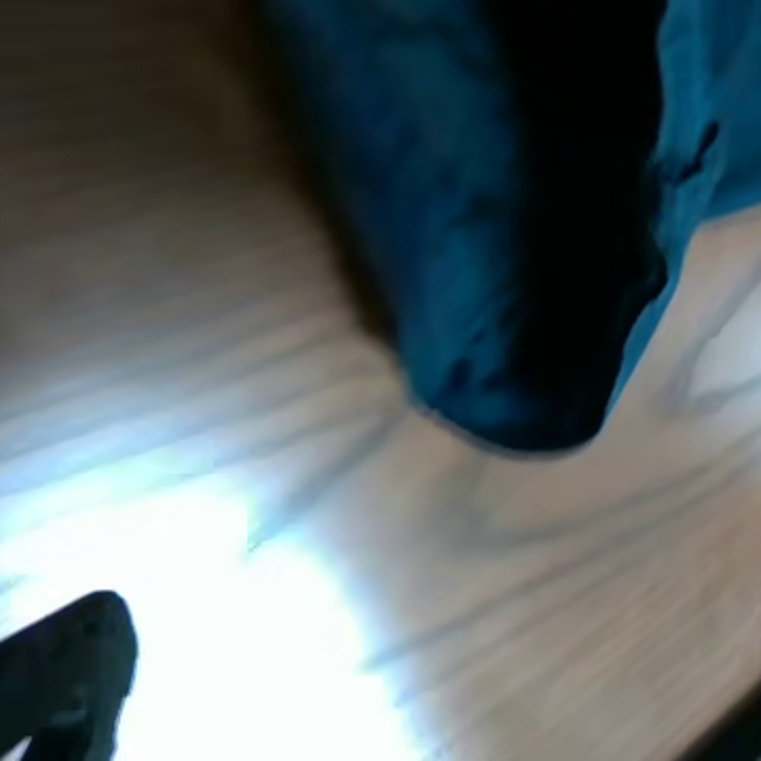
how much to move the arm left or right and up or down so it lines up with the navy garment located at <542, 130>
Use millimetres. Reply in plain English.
To aim the arm at the navy garment located at <542, 130>, jog it 23 mm to the right and 53 mm up.
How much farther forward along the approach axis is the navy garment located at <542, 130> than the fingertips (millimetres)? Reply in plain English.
The navy garment located at <542, 130> lies ahead of the gripper tips, along the gripper axis, by 121 mm.
